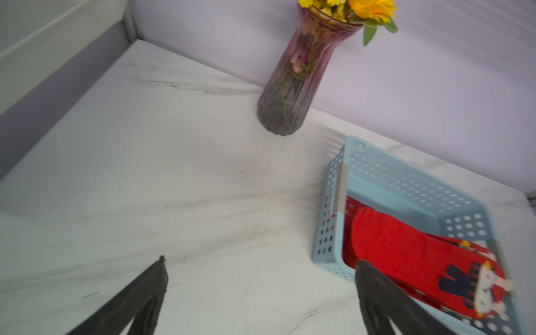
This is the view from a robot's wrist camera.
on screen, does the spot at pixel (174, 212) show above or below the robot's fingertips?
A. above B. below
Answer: A
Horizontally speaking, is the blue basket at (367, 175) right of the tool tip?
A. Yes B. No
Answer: A
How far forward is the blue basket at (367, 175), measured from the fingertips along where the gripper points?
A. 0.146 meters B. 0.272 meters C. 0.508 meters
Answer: B
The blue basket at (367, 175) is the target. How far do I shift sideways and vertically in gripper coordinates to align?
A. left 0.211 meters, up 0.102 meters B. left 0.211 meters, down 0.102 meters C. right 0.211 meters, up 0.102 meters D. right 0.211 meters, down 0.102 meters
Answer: D
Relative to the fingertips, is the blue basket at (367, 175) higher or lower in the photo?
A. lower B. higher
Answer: B
